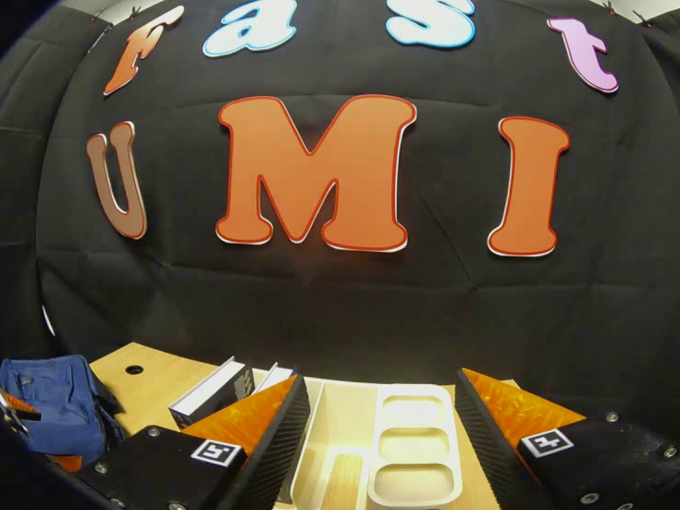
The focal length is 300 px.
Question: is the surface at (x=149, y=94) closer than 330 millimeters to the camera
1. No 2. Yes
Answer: 1

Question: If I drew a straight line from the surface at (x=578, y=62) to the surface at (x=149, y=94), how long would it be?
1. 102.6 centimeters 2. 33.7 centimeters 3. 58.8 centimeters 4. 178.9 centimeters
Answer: 1

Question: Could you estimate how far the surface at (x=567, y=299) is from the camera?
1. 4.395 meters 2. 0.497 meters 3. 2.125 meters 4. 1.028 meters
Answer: 2

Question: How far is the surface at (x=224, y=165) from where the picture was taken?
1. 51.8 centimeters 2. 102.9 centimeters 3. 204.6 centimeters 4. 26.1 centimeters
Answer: 1

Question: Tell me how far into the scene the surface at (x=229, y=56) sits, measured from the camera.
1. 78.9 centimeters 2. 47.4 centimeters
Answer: 2

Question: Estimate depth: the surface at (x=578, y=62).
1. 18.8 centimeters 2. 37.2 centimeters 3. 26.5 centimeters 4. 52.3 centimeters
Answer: 2

